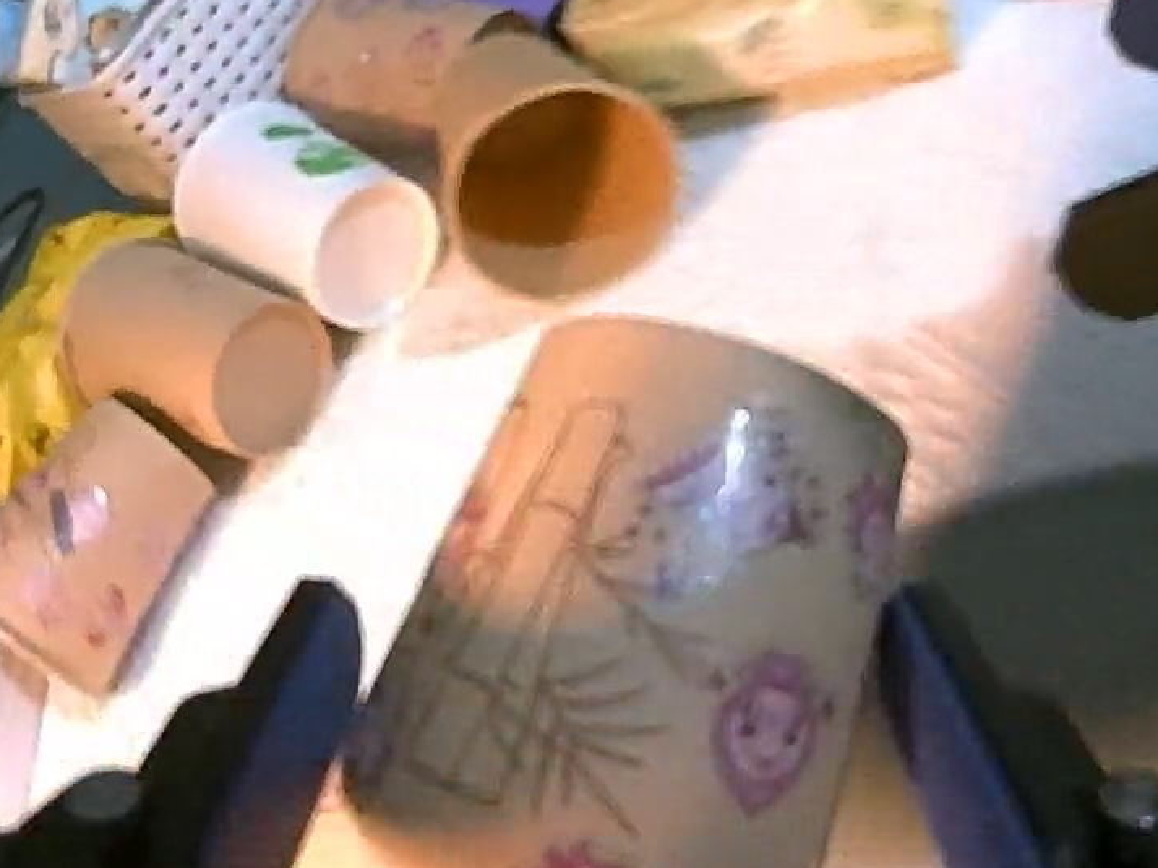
Input: gripper aperture needed for the white cup at (279, 200)? (in cm) Tell me briefly.
Output: The estimated width of the white cup at (279, 200) is 5.1 cm.
